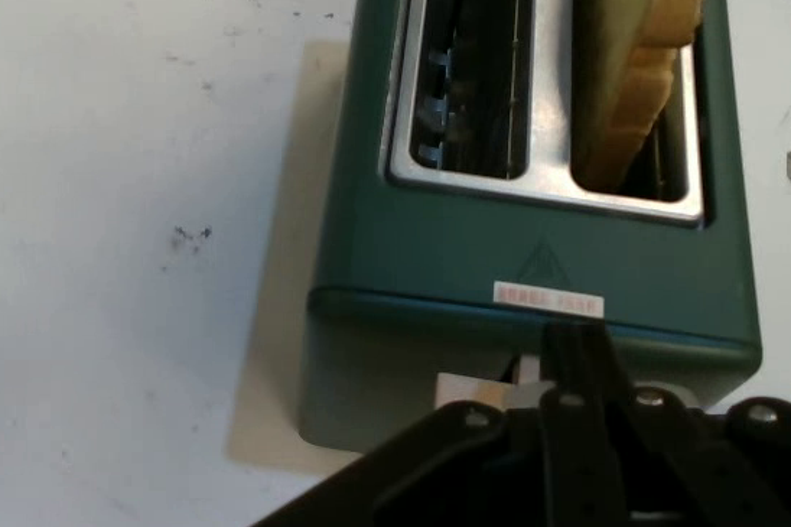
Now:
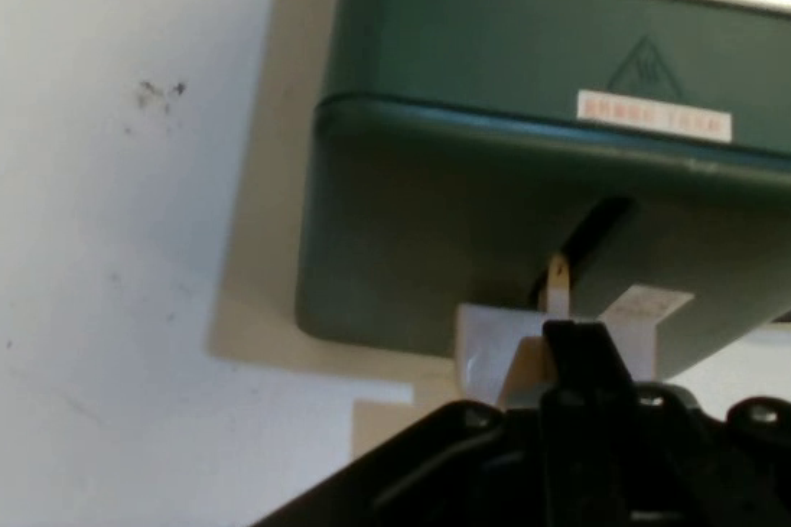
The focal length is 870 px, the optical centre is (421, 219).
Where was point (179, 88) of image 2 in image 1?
[206, 233]
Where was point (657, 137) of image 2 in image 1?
[550, 315]
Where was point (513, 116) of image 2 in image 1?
[447, 300]
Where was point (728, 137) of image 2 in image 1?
[601, 314]
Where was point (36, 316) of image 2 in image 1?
[87, 428]
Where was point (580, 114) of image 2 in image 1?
[495, 299]
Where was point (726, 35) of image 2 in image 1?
[603, 236]
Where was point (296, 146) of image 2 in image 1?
[302, 279]
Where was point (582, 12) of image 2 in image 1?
[499, 221]
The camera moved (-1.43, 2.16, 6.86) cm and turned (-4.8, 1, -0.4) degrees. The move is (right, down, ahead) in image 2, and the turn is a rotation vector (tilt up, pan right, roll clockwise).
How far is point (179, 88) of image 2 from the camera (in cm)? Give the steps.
Match in image 1: (206, 233)
Lens distortion: small
Without the rotation = (206, 233) rotated by (4.8, -1, 0.4) degrees = (189, 158)
Shift in y = 158 - 88 = 70 px
Pixels from centre = 158 - 219 = -61 px
Depth = (focal length * move down - pixels from centre * move ahead) / shift = (870 * 2.16 - (-61) * 6.86) / 70 = (1879.2 - (-418.46)) / 70 = 2297.66 / 70 = 32.8 cm
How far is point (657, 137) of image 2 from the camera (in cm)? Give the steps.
Match in image 1: (550, 315)
Lens distortion: small
Without the rotation = (550, 315) rotated by (4.8, -1, 0.4) degrees = (533, 242)
Shift in x = 533 - 657 = -124 px
Pixels from centre = 533 - 421 = 112 px
Depth = (focal length * move right - pixels from centre * move ahead) / shift = (870 * (-1.43) - 112 * 6.86) / (-124) = (-1244.1 - 768.32) / (-124) = -2012.42 / (-124) = 16.2 cm
